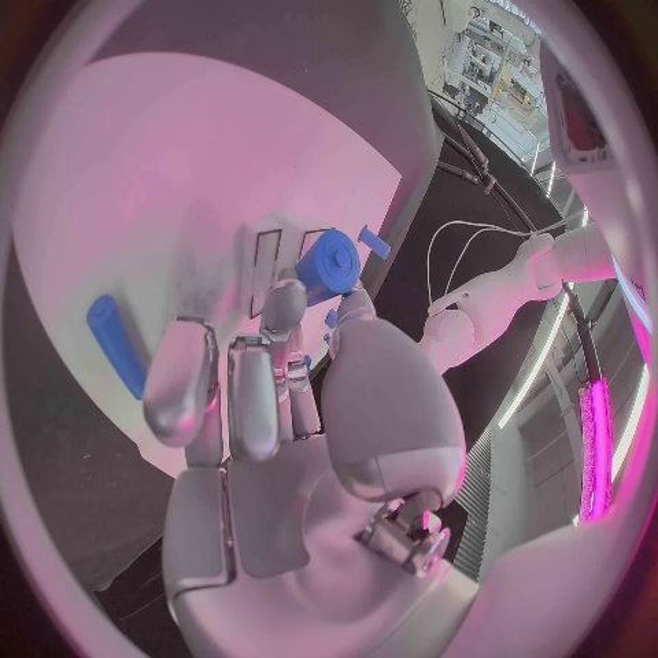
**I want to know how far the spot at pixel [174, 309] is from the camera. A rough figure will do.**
I'd say 8 centimetres.

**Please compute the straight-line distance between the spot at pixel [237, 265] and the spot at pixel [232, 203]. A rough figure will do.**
Straight line: 3 centimetres.

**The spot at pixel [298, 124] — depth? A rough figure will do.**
About 8 centimetres.

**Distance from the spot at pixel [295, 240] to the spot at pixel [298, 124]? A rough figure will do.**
My estimate is 6 centimetres.

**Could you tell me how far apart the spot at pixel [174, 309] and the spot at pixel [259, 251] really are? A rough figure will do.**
Just about 6 centimetres.

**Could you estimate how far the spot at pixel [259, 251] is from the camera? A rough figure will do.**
I'd estimate 10 centimetres.

